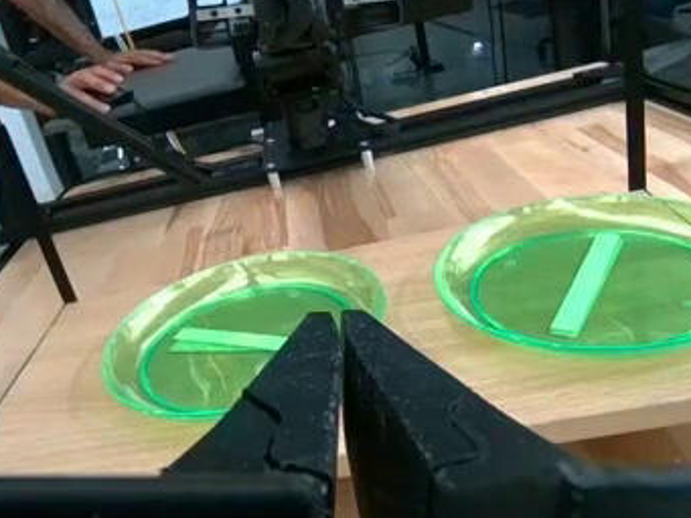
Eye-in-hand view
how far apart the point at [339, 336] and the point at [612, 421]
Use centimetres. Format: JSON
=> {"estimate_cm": 21.6}
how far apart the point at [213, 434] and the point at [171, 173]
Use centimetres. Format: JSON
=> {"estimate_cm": 70.8}
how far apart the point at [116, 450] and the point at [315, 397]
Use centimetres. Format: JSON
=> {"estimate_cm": 26.5}
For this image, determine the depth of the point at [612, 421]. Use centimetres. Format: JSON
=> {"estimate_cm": 27.5}
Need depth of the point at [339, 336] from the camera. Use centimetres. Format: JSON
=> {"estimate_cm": 9.5}
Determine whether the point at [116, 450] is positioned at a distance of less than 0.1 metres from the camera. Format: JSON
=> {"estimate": false}
